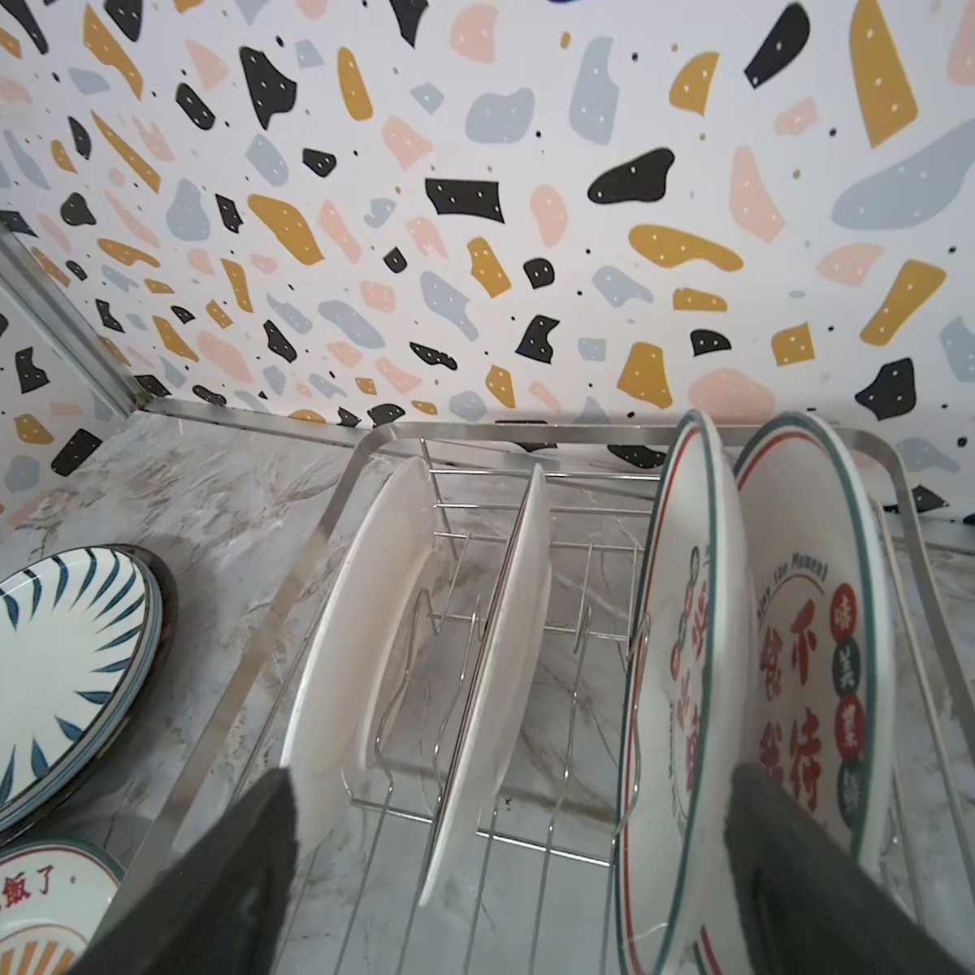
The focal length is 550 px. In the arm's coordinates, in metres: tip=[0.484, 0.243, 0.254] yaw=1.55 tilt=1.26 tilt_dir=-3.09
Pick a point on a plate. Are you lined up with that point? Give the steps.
Plate: pixel (513, 634)
Going straight down, the gripper lands at: (612, 961)
Error right in the image: about -0.011 m
Error up in the image: about 0.065 m
Image right, in the arm's axes = (cos(yaw), sin(yaw)) = (cos(1.55), sin(1.55)) = (0.021, 1.000)
Image up, in the arm's axes = (-sin(yaw), cos(yaw)) = (-1.000, 0.021)
Move = error right * image right + error up * image up = -0.011 * (0.021, 1.000) + 0.065 * (-1.000, 0.021) = (-0.065, -0.010) m
Target = tip + move = (0.484, 0.243) + (-0.065, -0.010) = (0.419, 0.233) m
Length of the move = sqrt((-0.065)^2 + (-0.010)^2) = 0.066 m
Lined up (within 0.02 m)? 0.066 >= 0.02, so no
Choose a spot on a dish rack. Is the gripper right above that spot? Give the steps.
Dish rack: pixel (356, 925)
Going straight down, the gripper lands at: (612, 961)
Error right in the image: about -0.131 m
Error up in the image: about 0.017 m
Image right, in the arm's axes = (cos(yaw), sin(yaw)) = (cos(1.55), sin(1.55)) = (0.021, 1.000)
Image up, in the arm's axes = (-sin(yaw), cos(yaw)) = (-1.000, 0.021)
Move = error right * image right + error up * image up = -0.131 * (0.021, 1.000) + 0.017 * (-1.000, 0.021) = (-0.020, -0.131) m
Target = tip + move = (0.484, 0.243) + (-0.020, -0.131) = (0.464, 0.112) m
Length of the move = sqrt((-0.020)^2 + (-0.131)^2) = 0.133 m
Lined up (within 0.02 m)? 0.133 >= 0.02, so no
